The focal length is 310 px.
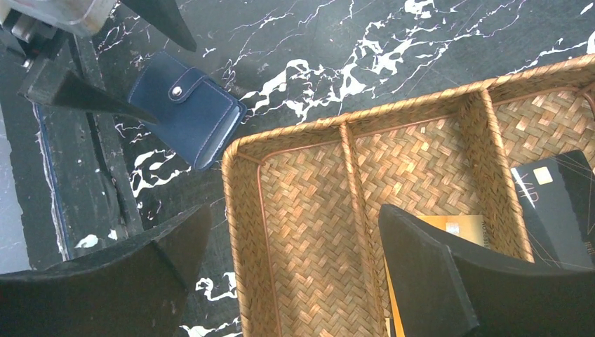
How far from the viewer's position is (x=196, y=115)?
0.886ft

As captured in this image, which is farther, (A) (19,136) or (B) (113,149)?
(A) (19,136)

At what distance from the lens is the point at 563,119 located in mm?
210

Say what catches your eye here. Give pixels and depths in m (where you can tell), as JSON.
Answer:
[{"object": "brown woven tray", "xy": [421, 120]}, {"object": "dark card", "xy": [562, 203], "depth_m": 0.200}, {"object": "orange card", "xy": [459, 228]}]

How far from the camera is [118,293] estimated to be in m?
0.073

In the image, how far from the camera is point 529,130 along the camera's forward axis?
21.5 centimetres

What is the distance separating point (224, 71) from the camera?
0.974 ft

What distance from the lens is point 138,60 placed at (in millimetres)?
330

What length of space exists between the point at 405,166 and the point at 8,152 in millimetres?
459

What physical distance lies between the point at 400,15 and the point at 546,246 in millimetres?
205

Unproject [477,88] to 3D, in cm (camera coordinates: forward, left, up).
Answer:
(17.3, -10.3, 4.7)

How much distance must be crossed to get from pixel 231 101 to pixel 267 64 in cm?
5.4

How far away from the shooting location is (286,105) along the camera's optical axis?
0.898 ft

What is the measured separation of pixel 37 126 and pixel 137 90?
7.02 inches

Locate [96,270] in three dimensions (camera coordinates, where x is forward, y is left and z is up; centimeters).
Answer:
(7.0, 4.7, -2.3)

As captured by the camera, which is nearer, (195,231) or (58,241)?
(195,231)

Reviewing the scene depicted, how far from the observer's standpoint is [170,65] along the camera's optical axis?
28.2 cm

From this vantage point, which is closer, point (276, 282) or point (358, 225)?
point (358, 225)
